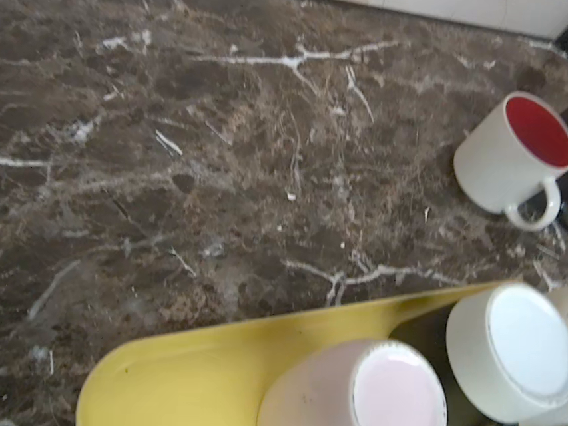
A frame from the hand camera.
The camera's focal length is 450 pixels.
Question: Relative to the red-lined mug at (511, 160), is the cream mug at (351, 421) farther from or closer to the camera? Format: JSON
Answer: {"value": "closer"}

Question: In this wrist-camera shot, is the red-lined mug at (511, 160) to the right or the left of the cream mug at (351, 421)? Format: JSON
Answer: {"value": "right"}

Question: To place the cream mug at (351, 421) at the black mug at (423, 332), would a person move it down or up in the picture? Format: JSON
Answer: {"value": "up"}

Question: Based on the image, is the red-lined mug at (511, 160) less than 39 millimeters across? Format: JSON
Answer: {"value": false}

Question: Where is the black mug at (423, 332) vertically in the frame compared to the red-lined mug at (511, 160), up or down? Format: JSON
Answer: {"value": "down"}

